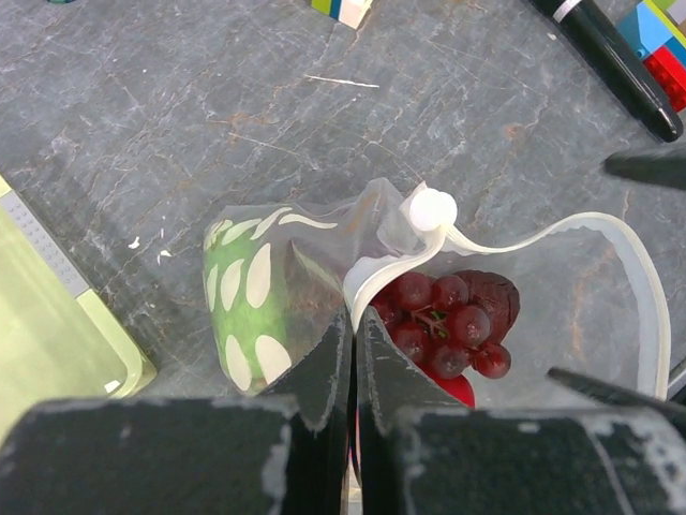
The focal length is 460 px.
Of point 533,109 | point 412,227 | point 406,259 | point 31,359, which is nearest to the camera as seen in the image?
point 406,259

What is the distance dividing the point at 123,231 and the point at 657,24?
0.542 metres

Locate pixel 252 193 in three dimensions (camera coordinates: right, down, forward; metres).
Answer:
(-0.076, -0.054, 0.395)

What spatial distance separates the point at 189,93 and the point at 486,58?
28.5 centimetres

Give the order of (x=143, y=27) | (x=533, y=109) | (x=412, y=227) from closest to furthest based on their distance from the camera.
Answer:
1. (x=412, y=227)
2. (x=143, y=27)
3. (x=533, y=109)

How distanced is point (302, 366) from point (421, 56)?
42.0 cm

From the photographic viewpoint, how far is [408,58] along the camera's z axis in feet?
1.451

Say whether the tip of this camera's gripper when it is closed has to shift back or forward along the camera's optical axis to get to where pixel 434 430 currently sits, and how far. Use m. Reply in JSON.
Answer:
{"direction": "back", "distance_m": 0.117}

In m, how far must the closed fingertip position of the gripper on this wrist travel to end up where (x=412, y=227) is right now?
0.040

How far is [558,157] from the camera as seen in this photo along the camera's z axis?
439 millimetres

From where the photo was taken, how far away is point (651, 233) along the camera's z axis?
1.421 ft

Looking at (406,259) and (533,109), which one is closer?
(406,259)

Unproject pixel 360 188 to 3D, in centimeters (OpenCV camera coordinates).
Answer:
(1.6, -6.1, 40.7)

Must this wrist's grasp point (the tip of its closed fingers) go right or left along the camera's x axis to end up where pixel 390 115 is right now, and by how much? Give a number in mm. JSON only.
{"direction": "right", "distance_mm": 40}

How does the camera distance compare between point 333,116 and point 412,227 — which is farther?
point 333,116

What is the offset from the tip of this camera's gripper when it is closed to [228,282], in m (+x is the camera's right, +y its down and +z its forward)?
(-0.062, -0.006, 0.087)

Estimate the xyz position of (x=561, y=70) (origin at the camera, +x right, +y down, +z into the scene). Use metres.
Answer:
(0.223, -0.191, 0.462)

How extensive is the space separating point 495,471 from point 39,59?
48.9 cm

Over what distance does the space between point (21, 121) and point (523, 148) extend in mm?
438

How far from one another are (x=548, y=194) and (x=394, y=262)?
0.340 m

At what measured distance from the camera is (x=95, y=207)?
378 mm

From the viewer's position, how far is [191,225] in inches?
15.08

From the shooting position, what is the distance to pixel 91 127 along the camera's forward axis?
0.391 meters

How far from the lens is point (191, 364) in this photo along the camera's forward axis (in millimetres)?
360

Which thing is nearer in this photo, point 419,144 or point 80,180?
point 80,180

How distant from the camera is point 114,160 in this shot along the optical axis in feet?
1.271

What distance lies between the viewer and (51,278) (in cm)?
36.0
